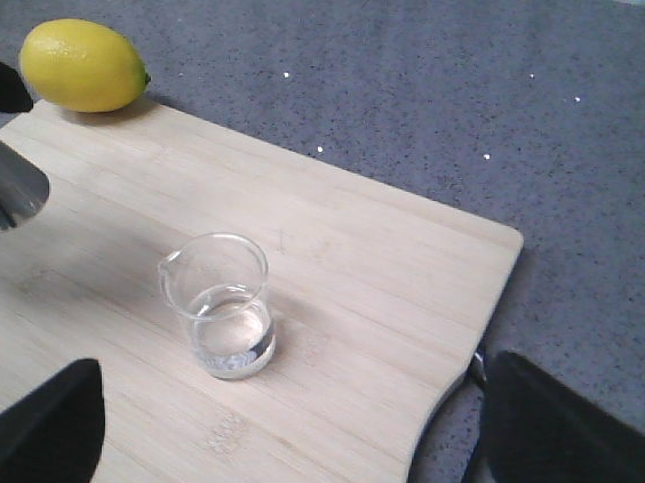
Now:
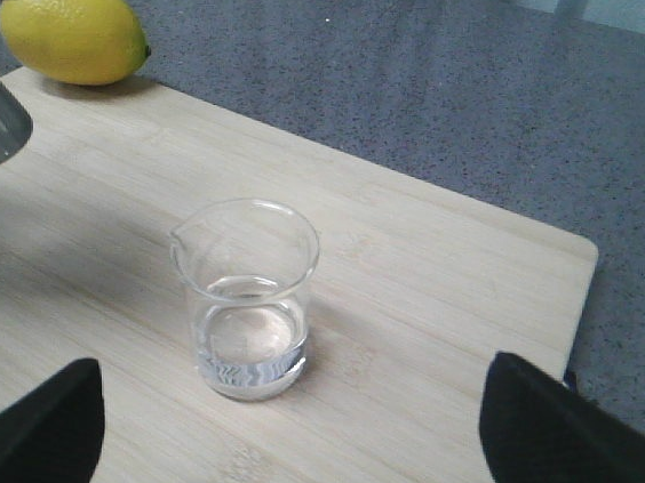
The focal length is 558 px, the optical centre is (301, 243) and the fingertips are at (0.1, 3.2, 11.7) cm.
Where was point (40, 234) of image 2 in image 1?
[72, 252]
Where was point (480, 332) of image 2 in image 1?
[413, 317]
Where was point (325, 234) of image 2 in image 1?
[296, 239]
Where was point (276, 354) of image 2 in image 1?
[251, 344]
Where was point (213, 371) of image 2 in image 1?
[204, 359]
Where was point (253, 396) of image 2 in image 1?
[235, 376]
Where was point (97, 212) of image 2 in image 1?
[114, 230]
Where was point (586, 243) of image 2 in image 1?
[513, 234]
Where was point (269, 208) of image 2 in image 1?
[229, 238]
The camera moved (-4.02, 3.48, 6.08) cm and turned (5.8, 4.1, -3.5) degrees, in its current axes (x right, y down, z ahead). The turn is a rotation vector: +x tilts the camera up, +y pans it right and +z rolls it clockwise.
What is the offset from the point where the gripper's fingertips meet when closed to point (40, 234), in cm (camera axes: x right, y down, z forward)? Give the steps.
Match in image 1: (72, 252)
Lens distortion: small
Without the rotation = (72, 252) rotated by (-5.8, -4.1, 3.5) degrees = (20, 294)
Parallax in y = 294 − 234 = 60 px
Pixels from centre = 294 − 243 = 51 px
Depth = (focal length × move down − pixels from centre × move ahead) / parallax = (558 × 3.48 − 51 × 6.08) / 60 = (1941.84 − 310.08) / 60 = 1631.76 / 60 = 27.2 cm
Right of the camera = (x − centre x) × depth / focal length = (40 − 301) × 27.2 / 558 = -12.7 cm
Down from the camera = (y − centre y) × depth / focal length = (234 − 243) × 27.2 / 558 = -0.4 cm
From the fingertips = (right, down, depth) − fingertips = (-12.7, -0.4, 27.2) − (0.1, 3.2, 11.7) = (-12.8, -3.6, 15.5) cm
Is that point where the fingertips would close? no
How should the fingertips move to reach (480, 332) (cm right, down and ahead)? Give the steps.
Match in image 1: (413, 317)
Lens distortion: small
Without the rotation = (413, 317) rotated by (-5.8, -4.1, 3.5) degrees = (367, 380)
Parallax in x = 367 − 480 = -113 px
Pixels from centre = 367 − 301 = 66 px
Depth = (focal length × move right − pixels from centre × move ahead) / parallax = (558 × (-4.02) − 66 × 6.08) / (-113) = (-2243.16 − 401.28) / (-113) = -2644.44 / (-113) = 23.4 cm
Right of the camera = (x − centre x) × depth / focal length = (480 − 301) × 23.4 / 558 = 7.5 cm
Down from the camera = (y − centre y) × depth / focal length = (332 − 243) × 23.4 / 558 = 3.7 cm
From the fingertips = (right, down, depth) − fingertips = (7.5, 3.7, 23.4) − (0.1, 3.2, 11.7) = (7.4, 0.5, 11.7) cm
Is that point where the fingertips would close? no
